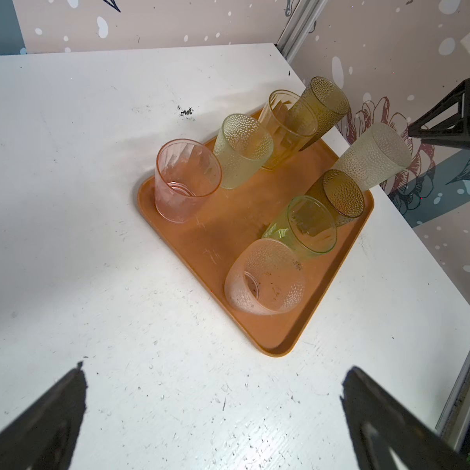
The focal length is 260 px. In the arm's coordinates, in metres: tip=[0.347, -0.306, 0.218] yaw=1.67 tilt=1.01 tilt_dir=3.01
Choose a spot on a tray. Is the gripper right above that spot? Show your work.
Tray: pixel (211, 239)
Where the gripper would land: (138, 384)
Error right in the image ≈ 0.074 m
Error up in the image ≈ 0.159 m
Image right, in the arm's axes = (cos(yaw), sin(yaw)) = (cos(1.67), sin(1.67)) = (-0.099, 0.995)
Image up, in the arm's axes = (-sin(yaw), cos(yaw)) = (-0.995, -0.099)
Move = error right × image right + error up × image up = 0.074 × (-0.099, 0.995) + 0.159 × (-0.995, -0.099) = (-0.166, 0.058) m
Target = tip + move = (0.347, -0.306) + (-0.166, 0.058) = (0.181, -0.248) m
Length of the move = √((-0.166)² + 0.058²) = 0.176 m
Lined up (within 0.02 m)? 0.176 ≥ 0.02, so no
